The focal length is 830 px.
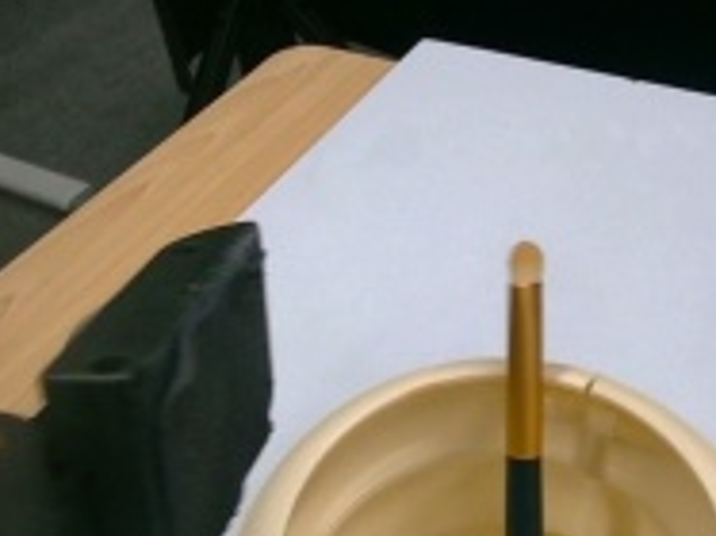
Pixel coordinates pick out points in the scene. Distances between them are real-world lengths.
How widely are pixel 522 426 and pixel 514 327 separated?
0.066 ft

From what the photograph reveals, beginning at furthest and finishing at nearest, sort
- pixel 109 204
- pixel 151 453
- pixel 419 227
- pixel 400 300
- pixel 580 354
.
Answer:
pixel 109 204 > pixel 419 227 > pixel 400 300 > pixel 580 354 > pixel 151 453

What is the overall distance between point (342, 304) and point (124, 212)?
14.9 cm

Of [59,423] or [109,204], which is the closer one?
[59,423]

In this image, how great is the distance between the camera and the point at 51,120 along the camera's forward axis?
1763mm

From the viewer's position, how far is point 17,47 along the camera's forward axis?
6.648 feet

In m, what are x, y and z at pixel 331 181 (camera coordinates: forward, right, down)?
(0.398, -0.011, -0.040)

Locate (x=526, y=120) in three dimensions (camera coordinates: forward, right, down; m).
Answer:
(0.420, 0.086, -0.075)

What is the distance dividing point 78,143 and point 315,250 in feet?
4.715

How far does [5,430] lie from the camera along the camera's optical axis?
0.080 meters

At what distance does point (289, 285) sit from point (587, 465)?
0.185m

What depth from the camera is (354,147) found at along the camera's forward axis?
0.418 metres

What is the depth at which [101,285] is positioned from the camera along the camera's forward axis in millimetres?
388

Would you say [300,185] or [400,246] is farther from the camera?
[300,185]

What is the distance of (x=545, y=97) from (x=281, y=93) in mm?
158

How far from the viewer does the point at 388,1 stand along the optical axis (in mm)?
1244

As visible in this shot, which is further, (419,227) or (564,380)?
(419,227)

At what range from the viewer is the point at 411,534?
0.681ft

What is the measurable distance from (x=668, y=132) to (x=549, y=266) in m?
0.117

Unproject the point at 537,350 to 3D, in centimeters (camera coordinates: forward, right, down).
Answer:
(16.0, 3.5, 1.6)

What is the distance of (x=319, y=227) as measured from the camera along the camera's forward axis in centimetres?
37.4

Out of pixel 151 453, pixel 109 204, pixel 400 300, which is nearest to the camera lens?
pixel 151 453

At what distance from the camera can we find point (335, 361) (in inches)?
12.34
